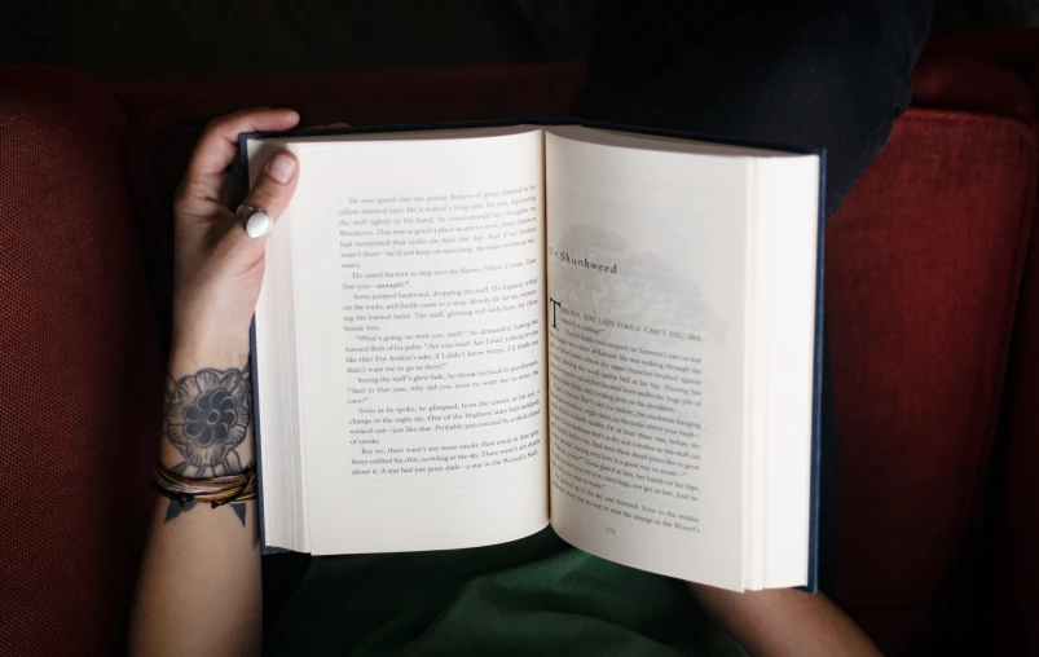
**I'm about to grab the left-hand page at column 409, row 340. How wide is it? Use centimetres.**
Looks like 15.4 cm.

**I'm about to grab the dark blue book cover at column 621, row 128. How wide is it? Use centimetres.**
Looks like 30.4 cm.

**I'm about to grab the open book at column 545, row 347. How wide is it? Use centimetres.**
Looks like 30.0 cm.

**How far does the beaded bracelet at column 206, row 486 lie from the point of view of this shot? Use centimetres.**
81.2 cm or so.

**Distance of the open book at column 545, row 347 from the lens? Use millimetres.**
I'd estimate 779 mm.

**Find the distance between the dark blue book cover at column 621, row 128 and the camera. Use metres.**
The depth is 0.734 m.

